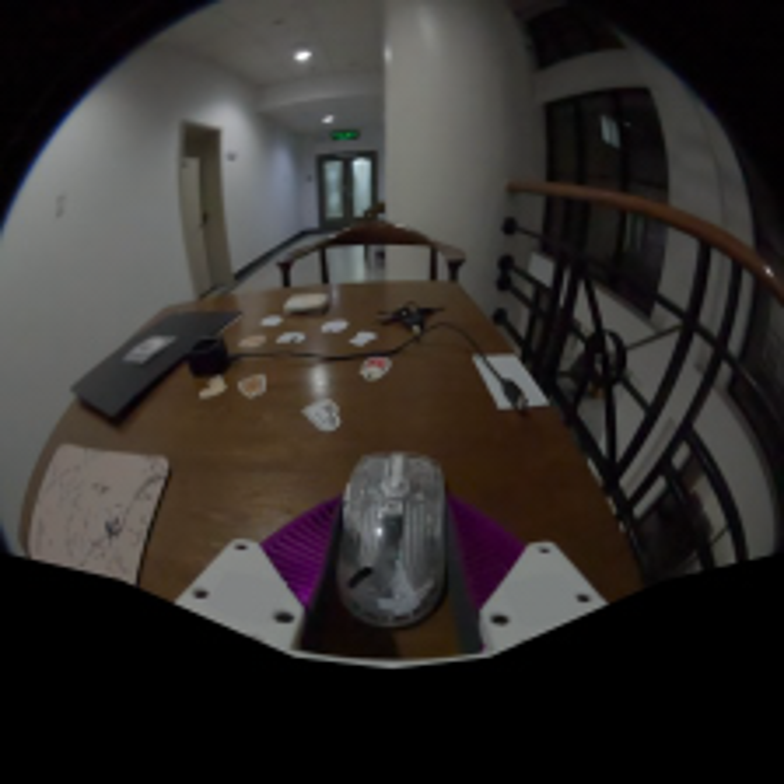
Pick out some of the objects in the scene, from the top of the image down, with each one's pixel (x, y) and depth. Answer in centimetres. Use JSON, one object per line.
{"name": "wooden chair", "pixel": [369, 232], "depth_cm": 116.4}
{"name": "black cylindrical object", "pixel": [208, 358], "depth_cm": 33.2}
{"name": "white paper sheet", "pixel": [505, 365], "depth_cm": 35.7}
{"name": "small paper sticker", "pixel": [372, 369], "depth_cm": 34.8}
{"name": "small paper sticker", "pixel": [250, 386], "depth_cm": 32.1}
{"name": "small paper sticker", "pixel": [215, 386], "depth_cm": 32.1}
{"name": "black cable", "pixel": [516, 397], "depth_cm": 29.2}
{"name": "small paper sticker", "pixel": [323, 414], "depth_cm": 28.5}

